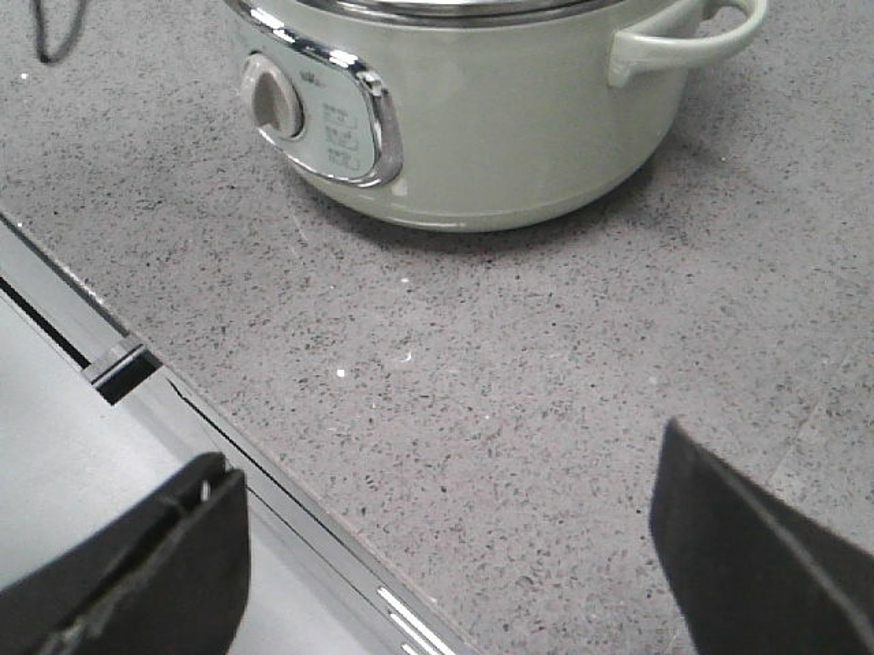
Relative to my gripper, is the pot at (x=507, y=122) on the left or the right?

Right

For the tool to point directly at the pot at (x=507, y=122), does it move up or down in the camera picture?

Up

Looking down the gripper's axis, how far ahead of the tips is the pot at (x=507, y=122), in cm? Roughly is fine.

20 centimetres

